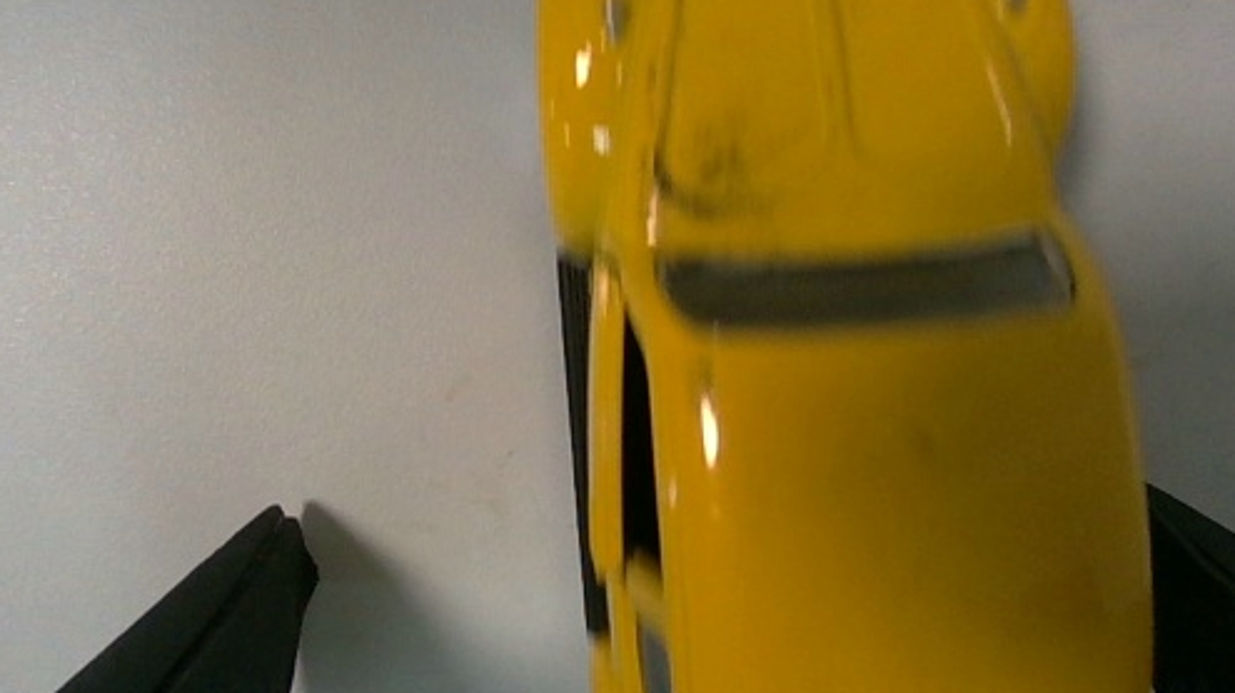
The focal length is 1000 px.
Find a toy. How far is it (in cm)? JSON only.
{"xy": [847, 417], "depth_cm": 6.8}
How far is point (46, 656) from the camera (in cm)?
10.6
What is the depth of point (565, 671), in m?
0.105
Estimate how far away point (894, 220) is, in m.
0.074
